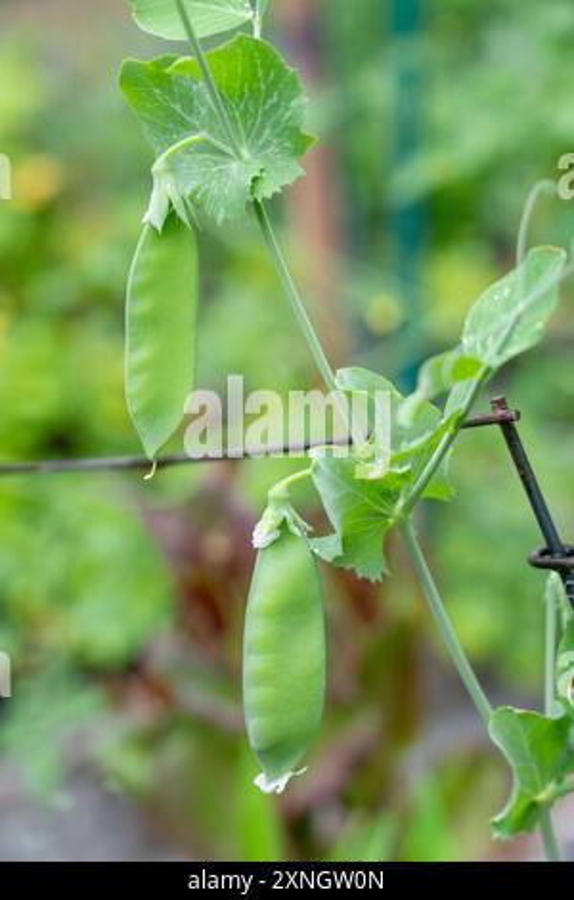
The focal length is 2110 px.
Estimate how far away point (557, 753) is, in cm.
59.1
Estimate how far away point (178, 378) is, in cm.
58.8
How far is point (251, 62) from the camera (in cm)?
58.4
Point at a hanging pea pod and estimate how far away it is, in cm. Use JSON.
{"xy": [284, 657], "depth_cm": 56.8}
